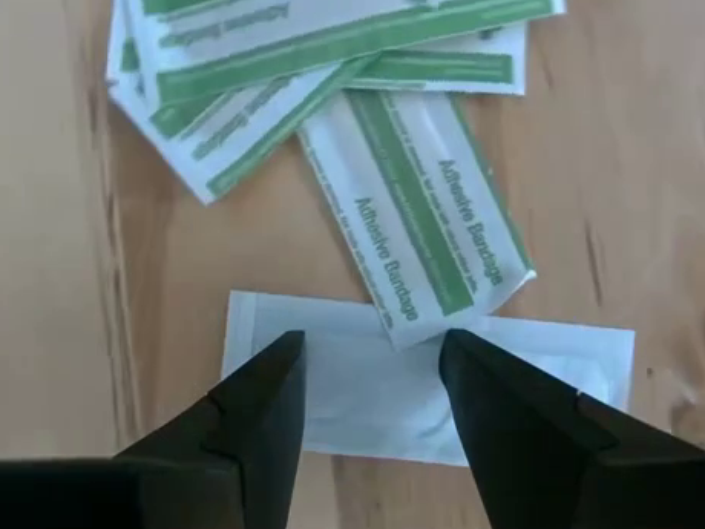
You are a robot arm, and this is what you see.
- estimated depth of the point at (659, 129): 10.3cm
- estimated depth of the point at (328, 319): 10.9cm
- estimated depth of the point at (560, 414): 6.8cm
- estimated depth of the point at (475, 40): 10.1cm
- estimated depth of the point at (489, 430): 8.5cm
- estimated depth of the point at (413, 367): 11.0cm
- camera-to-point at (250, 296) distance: 10.7cm
